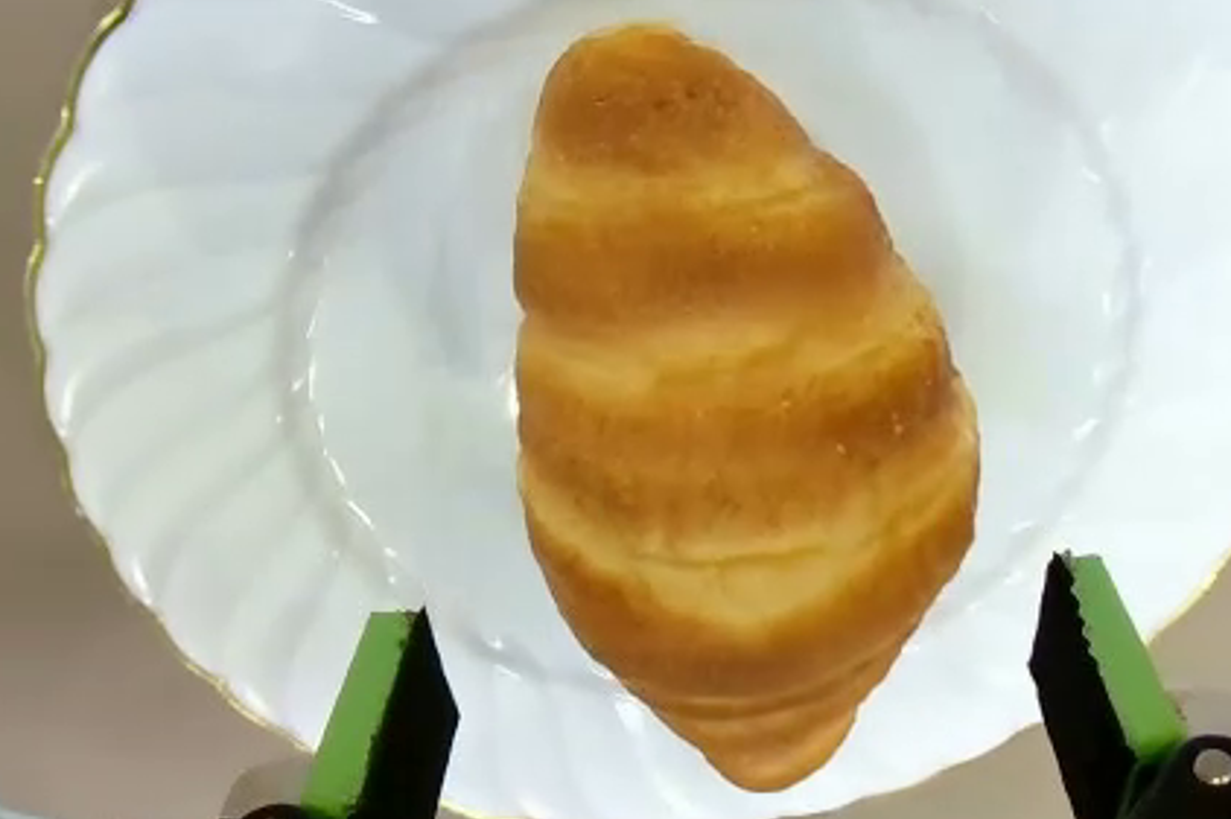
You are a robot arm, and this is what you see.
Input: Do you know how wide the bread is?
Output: 0.07 metres
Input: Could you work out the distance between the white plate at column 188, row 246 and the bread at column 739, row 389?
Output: 0.08 metres
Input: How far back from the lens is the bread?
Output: 0.13 metres
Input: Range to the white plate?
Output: 0.15 metres
